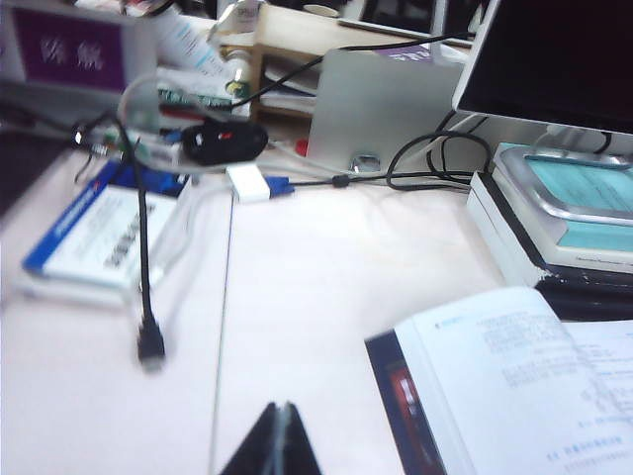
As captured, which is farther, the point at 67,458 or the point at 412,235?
the point at 412,235

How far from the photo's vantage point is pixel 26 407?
0.330m

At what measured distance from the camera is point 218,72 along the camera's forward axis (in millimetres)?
660

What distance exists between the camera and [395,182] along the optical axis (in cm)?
65.9

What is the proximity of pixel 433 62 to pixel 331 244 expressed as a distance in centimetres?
27.4

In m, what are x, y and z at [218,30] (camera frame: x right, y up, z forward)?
(-0.182, 0.356, 0.771)

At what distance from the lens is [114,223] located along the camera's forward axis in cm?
45.9

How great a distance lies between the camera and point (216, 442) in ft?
1.100

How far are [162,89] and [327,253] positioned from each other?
0.316 metres

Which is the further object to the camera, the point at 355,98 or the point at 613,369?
the point at 355,98

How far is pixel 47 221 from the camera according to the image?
47.4 cm

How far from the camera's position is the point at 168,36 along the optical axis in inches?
24.02

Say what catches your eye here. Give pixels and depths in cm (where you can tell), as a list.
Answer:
- book (504, 387): 35.2 cm
- blue-and-white booklet (100, 233): 44.4 cm
- black cable (146, 268)

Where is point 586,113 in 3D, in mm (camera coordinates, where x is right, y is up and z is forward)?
(261, 126, 452)

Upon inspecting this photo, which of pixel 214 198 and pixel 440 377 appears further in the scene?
pixel 214 198

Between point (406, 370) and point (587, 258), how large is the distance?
253 millimetres

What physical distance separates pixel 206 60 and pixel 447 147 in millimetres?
371

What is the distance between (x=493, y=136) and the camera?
61.4 cm
